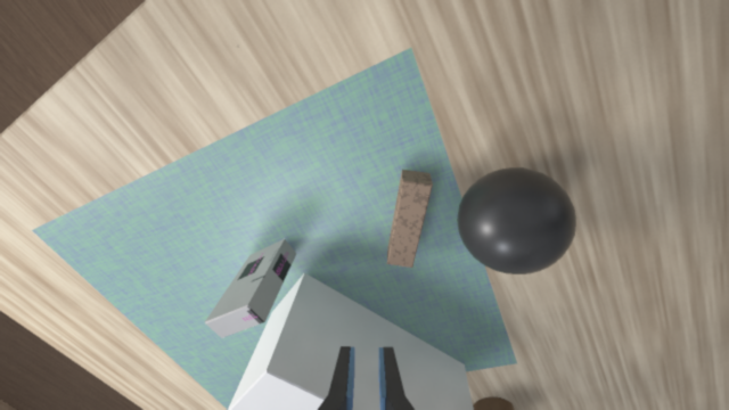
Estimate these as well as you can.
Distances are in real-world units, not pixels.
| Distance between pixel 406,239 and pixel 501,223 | 6.3 cm |
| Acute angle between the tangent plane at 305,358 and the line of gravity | 0 deg |
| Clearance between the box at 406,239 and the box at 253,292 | 6.7 cm |
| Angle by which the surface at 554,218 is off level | 37 deg |
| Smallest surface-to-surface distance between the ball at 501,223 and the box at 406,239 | 1.7 cm |
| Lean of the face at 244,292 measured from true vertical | 0 deg |
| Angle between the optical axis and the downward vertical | 30 deg |
